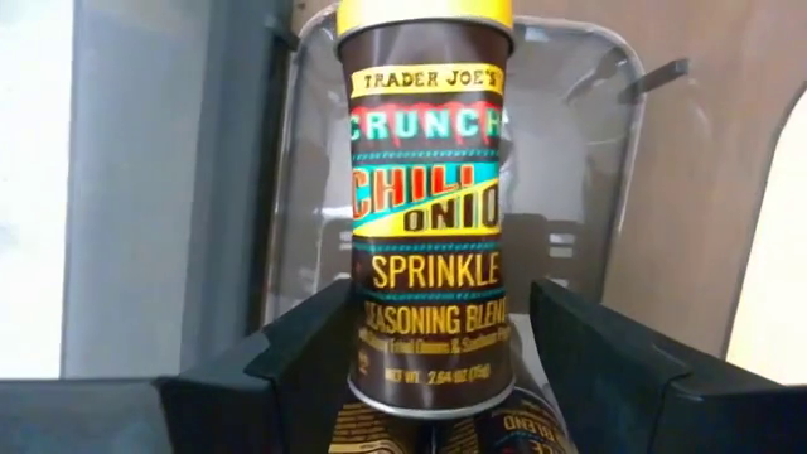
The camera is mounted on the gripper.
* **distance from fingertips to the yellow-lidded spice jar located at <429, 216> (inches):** 1.2
